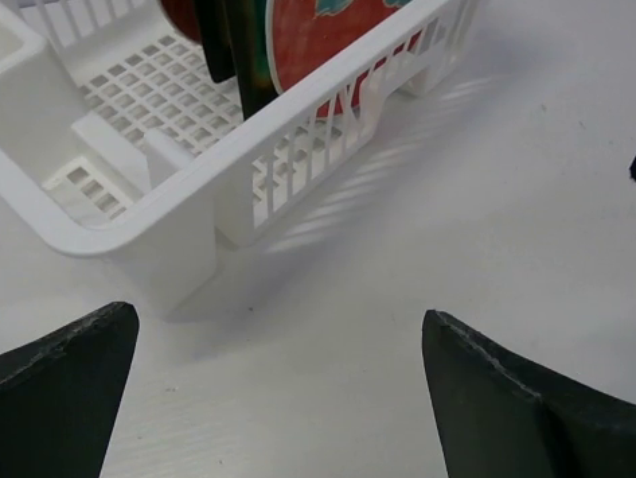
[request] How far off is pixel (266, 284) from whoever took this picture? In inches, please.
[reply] 15 inches.
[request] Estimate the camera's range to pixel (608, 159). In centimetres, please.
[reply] 47 centimetres.
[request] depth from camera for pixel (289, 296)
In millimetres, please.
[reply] 380 millimetres.
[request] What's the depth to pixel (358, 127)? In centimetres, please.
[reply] 43 centimetres.
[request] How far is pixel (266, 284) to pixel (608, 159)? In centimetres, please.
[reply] 32 centimetres.
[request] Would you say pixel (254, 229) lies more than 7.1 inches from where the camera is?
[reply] Yes.
